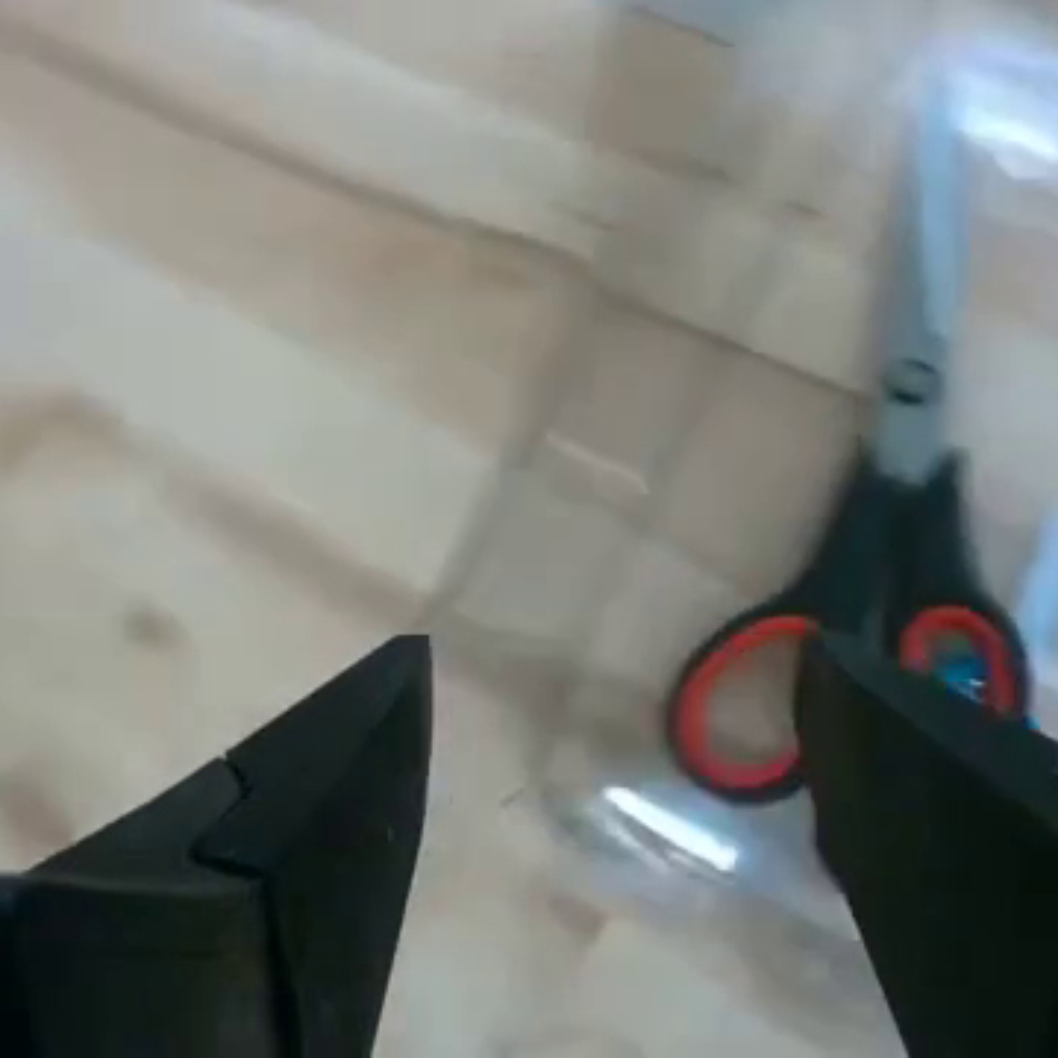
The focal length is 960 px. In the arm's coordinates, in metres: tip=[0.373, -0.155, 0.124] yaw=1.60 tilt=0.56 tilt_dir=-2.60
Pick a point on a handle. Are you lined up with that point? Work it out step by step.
Handle: pixel (745, 780)
Going straight down, the gripper lands at: (746, 665)
Gap right in the picture ~ -0.001 m
Gap up in the picture ~ -0.027 m
Picture right, in the arm's axes = (cos(yaw), sin(yaw)) = (cos(1.60), sin(1.60)) = (-0.029, 1.000)
Picture up, in the arm's axes = (-sin(yaw), cos(yaw)) = (-1.000, -0.029)
Move = gap right * picture right + gap up * picture up = -0.001 * (-0.029, 1.000) + (-0.027) * (-1.000, -0.029) = (0.027, 0.000) m
New position = tip + move = (0.373, -0.155) + (0.027, 0.000) = (0.400, -0.155) m
Distance to move = sqrt(0.027**2 + 0.000**2) = 0.027 m
Lined up (within 0.02 m)? 0.027 >= 0.02, so no
